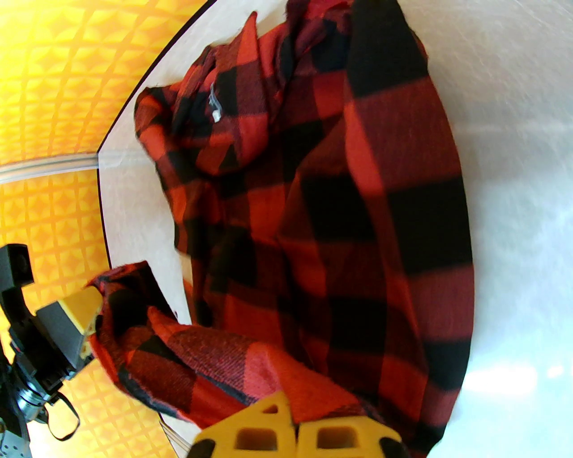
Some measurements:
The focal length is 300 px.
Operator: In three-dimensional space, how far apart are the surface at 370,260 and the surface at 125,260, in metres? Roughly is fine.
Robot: 0.46 m
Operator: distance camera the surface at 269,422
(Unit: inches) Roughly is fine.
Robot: 3 in
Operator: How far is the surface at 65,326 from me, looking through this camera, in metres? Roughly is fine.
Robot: 0.19 m
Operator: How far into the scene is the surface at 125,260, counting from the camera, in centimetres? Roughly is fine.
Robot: 48 cm
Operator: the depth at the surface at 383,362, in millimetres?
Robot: 171 mm
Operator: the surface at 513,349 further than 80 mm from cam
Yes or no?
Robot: yes
